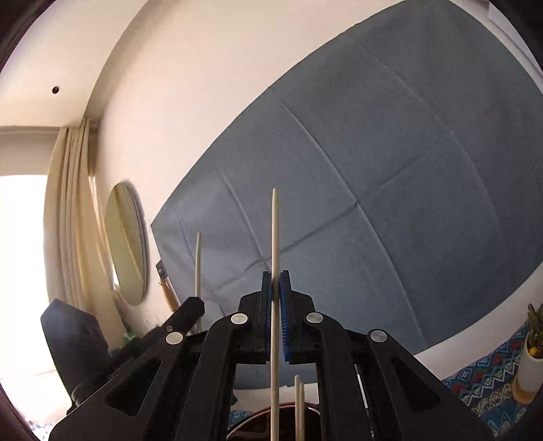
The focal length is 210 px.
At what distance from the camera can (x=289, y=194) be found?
1.209 feet

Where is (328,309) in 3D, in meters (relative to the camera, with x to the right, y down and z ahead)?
(0.102, 0.149, 0.340)

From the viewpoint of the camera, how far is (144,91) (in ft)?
2.23

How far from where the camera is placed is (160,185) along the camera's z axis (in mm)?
598

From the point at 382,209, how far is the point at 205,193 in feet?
1.26

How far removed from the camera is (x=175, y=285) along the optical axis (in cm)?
58.8

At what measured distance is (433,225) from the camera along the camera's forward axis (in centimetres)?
24.4

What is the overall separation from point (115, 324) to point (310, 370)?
1.04 m

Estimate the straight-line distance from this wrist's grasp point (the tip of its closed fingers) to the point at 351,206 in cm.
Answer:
23.2

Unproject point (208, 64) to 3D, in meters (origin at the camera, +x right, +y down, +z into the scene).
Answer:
(-0.190, -0.488, 0.469)

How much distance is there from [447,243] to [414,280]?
80 millimetres

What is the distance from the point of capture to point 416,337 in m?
0.26

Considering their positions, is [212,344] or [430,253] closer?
[212,344]

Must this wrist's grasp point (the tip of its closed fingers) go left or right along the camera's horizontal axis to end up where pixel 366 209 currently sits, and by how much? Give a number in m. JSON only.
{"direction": "right", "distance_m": 0.146}

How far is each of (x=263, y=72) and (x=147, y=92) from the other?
64.5 cm

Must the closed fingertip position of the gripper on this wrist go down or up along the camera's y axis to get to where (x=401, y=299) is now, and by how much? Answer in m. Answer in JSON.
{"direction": "down", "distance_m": 0.082}

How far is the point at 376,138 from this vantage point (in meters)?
0.28

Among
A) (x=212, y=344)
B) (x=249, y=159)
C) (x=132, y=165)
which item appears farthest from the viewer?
(x=132, y=165)

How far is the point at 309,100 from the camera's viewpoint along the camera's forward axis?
333mm

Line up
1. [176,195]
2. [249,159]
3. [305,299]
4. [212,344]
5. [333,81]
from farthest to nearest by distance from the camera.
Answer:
[176,195] → [249,159] → [333,81] → [305,299] → [212,344]

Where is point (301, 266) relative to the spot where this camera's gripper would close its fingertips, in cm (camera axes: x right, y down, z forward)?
(5.2, 3.5, 23.4)

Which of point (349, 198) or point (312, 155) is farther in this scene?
point (312, 155)

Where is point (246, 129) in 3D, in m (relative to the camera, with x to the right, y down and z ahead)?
(-0.053, -0.205, 0.410)

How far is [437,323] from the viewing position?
238mm

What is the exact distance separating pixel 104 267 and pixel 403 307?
4.619 feet

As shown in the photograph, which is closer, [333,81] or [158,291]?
[333,81]

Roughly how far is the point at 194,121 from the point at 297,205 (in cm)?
38.5
